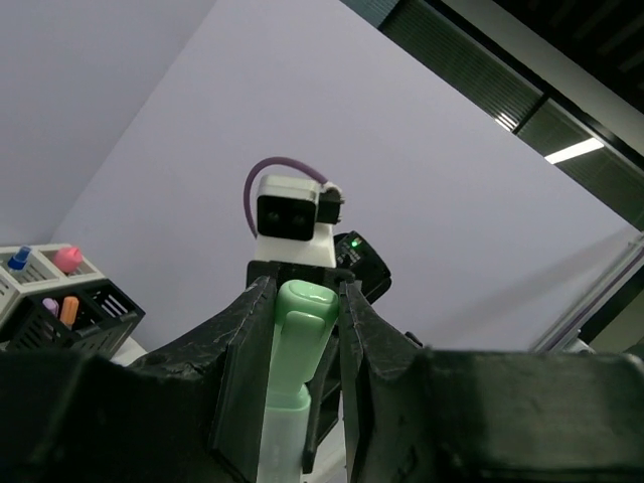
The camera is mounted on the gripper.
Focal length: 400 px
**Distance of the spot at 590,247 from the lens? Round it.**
78 cm

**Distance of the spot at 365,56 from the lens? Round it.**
83 cm

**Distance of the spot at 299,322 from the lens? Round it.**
13 cm

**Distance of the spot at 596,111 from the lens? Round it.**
222 cm

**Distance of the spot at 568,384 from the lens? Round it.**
3 cm

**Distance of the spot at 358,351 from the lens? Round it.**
8 cm

